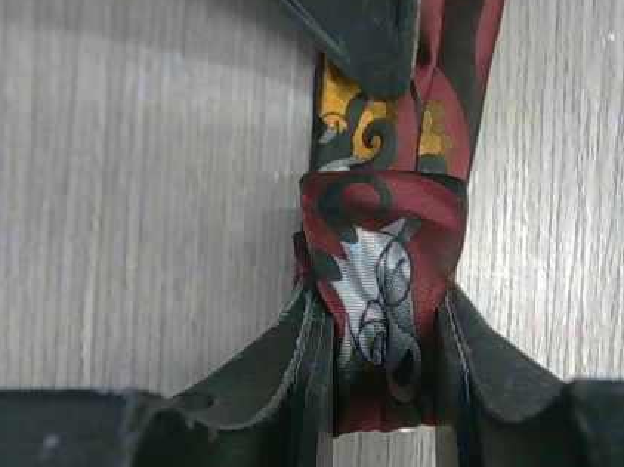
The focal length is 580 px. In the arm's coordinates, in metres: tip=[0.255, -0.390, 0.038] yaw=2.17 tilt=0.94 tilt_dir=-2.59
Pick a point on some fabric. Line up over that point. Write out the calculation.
Fabric: at (379, 244)
Going straight down, the gripper lands at: (386, 292)
Error right in the picture ≈ -0.003 m
Error up in the picture ≈ 0.012 m
Picture right, in the arm's axes = (cos(yaw), sin(yaw)) = (cos(2.17), sin(2.17)) = (-0.564, 0.826)
Picture up, in the arm's axes = (-sin(yaw), cos(yaw)) = (-0.826, -0.564)
Move = error right · picture right + error up · picture up = -0.003 · (-0.564, 0.826) + 0.012 · (-0.826, -0.564) = (-0.008, -0.009) m
New position = tip + move = (0.255, -0.390) + (-0.008, -0.009) = (0.247, -0.399) m
Distance to move = √((-0.008)² + (-0.009)²) = 0.012 m
Already lined up (within 0.02 m)? 0.012 < 0.02, so yes
